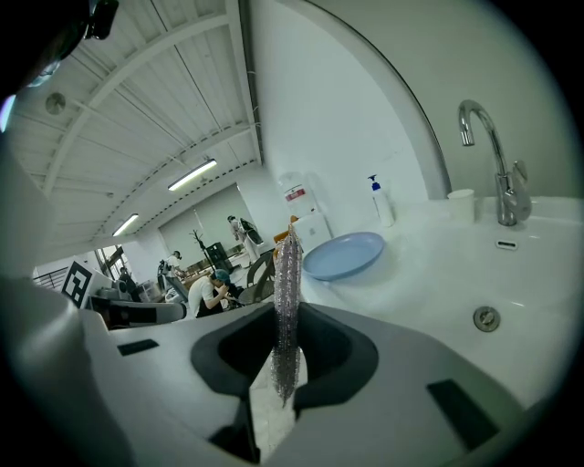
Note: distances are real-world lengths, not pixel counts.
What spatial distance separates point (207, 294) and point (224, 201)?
3.065 metres

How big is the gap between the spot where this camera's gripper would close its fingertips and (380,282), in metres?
0.243

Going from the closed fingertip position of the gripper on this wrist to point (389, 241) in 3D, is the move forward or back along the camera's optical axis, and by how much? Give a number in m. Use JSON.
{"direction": "forward", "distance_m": 0.267}

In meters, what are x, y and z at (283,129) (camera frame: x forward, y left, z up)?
(1.308, 0.056, 1.142)

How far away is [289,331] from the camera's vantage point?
0.294 ft

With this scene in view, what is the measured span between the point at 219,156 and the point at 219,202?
142.5 centimetres

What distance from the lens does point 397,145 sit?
36.2 cm

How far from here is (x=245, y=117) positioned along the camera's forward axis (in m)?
2.058

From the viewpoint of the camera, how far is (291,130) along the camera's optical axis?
44.84 inches

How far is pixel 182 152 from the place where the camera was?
2051 mm

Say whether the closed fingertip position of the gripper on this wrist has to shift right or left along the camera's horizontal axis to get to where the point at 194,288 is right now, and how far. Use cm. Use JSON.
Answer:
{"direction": "left", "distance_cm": 126.0}

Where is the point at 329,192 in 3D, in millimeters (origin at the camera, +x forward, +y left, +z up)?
(1051, -329, 328)

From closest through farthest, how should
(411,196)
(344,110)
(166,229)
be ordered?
(411,196) → (344,110) → (166,229)

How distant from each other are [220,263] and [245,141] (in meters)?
3.363

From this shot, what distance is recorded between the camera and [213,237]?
393.1 cm

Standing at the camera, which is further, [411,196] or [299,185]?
[299,185]

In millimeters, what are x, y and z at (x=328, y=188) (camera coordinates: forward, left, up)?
(1030, -317, 359)

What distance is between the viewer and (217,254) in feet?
12.651

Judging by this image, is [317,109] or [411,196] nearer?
[411,196]

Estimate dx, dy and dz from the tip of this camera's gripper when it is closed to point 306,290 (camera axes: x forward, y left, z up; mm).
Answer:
(209, -49, -82)

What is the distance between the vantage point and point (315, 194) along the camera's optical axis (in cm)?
137.0

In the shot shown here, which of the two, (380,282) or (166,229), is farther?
(166,229)

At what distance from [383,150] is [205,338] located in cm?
67.4

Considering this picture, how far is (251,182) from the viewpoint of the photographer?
3.883 m

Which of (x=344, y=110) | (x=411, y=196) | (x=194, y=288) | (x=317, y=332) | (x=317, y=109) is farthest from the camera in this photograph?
(x=194, y=288)

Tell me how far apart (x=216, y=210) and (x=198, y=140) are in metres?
2.162

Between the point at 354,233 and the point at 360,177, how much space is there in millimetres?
361
